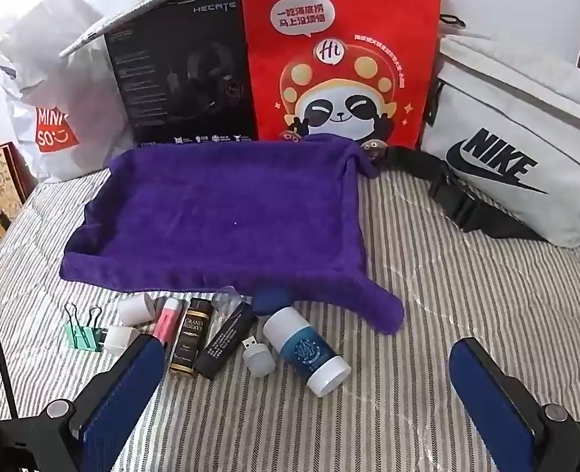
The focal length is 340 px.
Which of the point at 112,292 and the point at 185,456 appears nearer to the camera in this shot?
the point at 185,456

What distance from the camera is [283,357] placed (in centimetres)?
26.2

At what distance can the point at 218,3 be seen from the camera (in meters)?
0.332

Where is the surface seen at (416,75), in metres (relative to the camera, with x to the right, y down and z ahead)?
(0.154, -0.199, 0.359)

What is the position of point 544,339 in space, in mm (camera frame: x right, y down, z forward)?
(259, 106, 258)

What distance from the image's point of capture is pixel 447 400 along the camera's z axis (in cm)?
23.8

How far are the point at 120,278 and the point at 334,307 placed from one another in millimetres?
227

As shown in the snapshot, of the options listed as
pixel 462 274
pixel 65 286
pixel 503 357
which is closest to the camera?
pixel 503 357

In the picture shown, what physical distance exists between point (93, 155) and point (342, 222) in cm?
40.6

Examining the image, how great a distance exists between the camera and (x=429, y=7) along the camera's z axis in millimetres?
294

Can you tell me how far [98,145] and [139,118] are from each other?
81 mm

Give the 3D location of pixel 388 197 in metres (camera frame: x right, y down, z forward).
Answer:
(0.123, -0.048, 0.406)

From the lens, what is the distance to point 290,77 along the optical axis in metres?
0.388

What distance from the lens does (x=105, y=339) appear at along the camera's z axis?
0.979 ft

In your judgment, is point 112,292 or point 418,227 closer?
point 112,292

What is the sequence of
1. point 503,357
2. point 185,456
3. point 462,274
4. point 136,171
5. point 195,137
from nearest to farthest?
point 185,456
point 503,357
point 462,274
point 136,171
point 195,137

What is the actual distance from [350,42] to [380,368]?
0.354 metres

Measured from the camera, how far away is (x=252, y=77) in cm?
39.6

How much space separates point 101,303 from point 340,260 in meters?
0.268

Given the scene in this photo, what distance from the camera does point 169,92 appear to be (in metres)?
0.433

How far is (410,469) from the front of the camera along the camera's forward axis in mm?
204

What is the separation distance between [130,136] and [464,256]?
0.530m

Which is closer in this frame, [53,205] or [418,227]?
[418,227]
